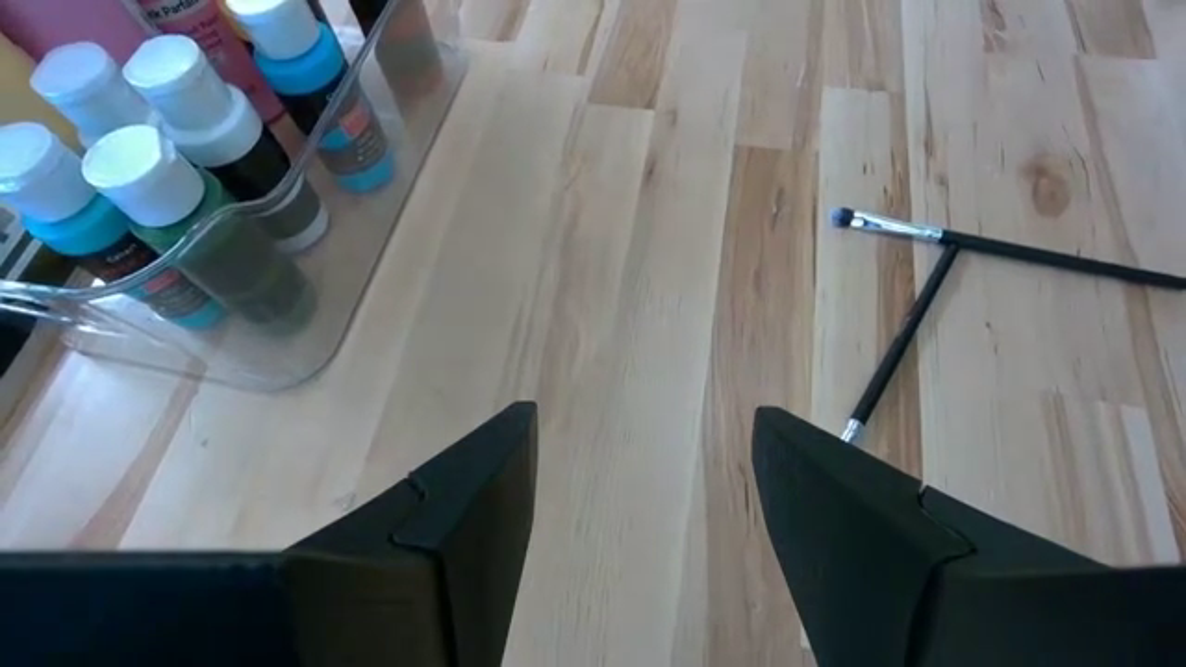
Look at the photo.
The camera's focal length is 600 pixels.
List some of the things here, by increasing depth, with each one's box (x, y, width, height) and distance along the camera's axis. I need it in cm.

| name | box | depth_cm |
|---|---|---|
| paint bottle with white cap | [0, 122, 224, 208] | 19.5 |
| paint bottle with white cap | [82, 124, 233, 210] | 19.7 |
| paint bottle with white cap | [30, 43, 129, 103] | 20.8 |
| paint bottle with white cap | [124, 35, 204, 217] | 22.5 |
| paint bottle with white cap | [228, 0, 167, 193] | 23.9 |
| black paintbrush | [841, 245, 119, 200] | 25.0 |
| black paintbrush | [832, 208, 354, 83] | 28.6 |
| clear plastic bin | [0, 0, 467, 391] | 32.8 |

